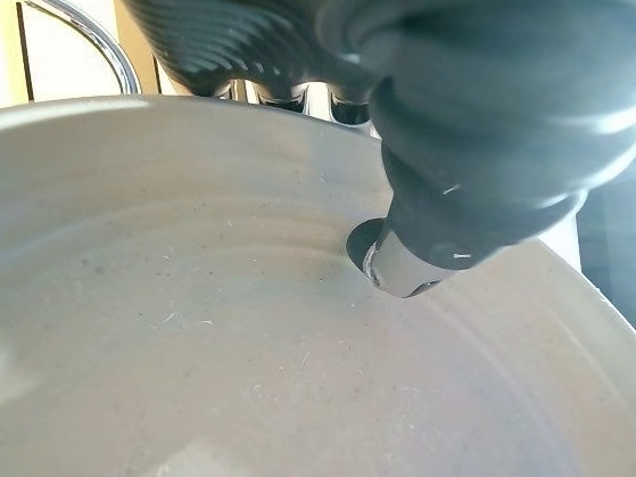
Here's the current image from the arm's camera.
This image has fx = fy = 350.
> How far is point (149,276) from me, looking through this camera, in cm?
Approximately 7.0 cm.
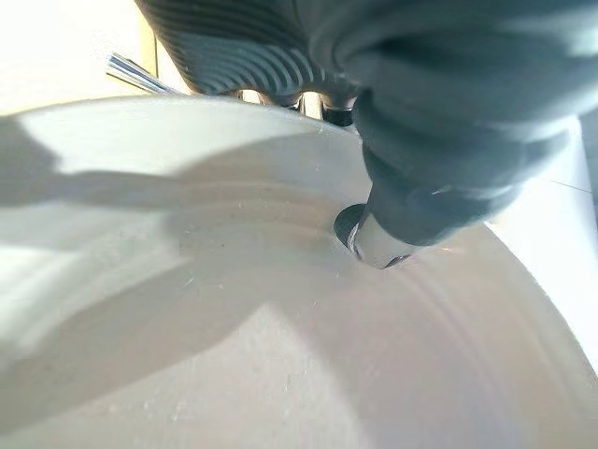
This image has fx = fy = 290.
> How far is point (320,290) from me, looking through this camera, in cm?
Approximately 9.3 cm.
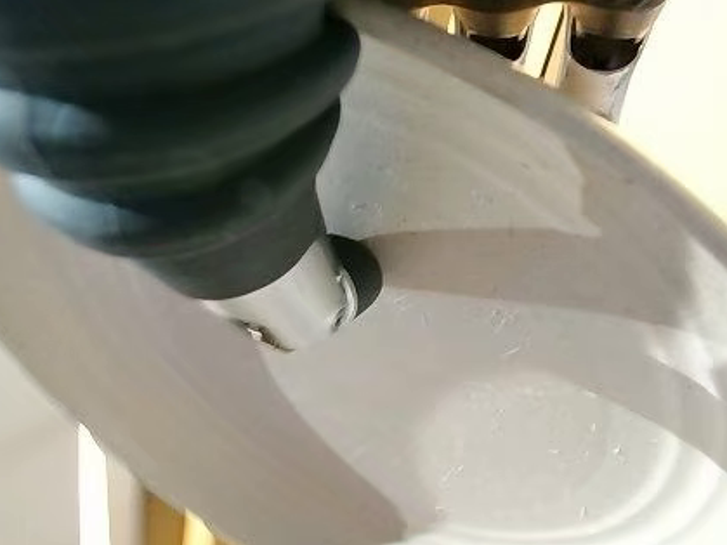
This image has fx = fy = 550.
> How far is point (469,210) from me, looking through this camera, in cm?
Approximately 11.5 cm.
